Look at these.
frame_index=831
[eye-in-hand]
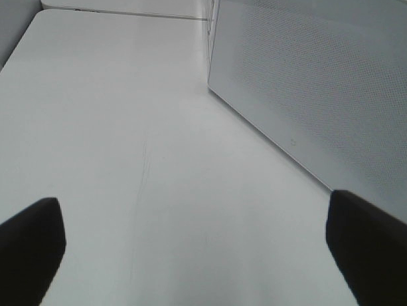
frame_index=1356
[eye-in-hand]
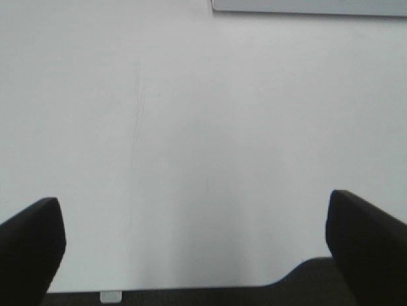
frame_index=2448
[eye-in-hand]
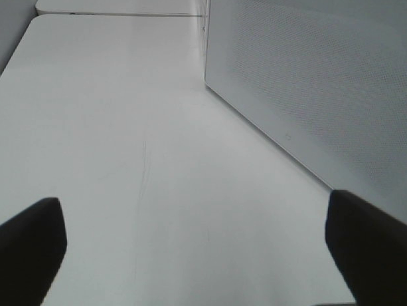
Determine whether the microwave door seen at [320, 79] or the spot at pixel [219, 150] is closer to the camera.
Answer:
It looks like the microwave door seen at [320, 79] is nearer.
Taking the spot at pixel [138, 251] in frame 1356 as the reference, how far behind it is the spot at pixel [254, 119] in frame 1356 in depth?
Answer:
by 2.7 inches
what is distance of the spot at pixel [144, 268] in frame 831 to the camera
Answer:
Roughly 13.6 inches.
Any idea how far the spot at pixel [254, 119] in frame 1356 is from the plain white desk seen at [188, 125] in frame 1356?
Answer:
3.0 inches
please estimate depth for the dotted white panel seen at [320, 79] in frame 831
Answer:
13.9 inches, roughly.
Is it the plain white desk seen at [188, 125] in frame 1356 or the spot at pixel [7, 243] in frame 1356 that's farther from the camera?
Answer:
I think the plain white desk seen at [188, 125] in frame 1356.
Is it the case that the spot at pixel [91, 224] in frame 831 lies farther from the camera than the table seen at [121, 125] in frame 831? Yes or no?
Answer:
no
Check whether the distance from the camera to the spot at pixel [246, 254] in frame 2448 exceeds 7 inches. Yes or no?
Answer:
yes
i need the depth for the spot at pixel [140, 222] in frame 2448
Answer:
Depth: 15.1 inches.
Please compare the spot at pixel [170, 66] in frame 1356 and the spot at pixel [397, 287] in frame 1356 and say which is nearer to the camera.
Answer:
The spot at pixel [397, 287] in frame 1356.
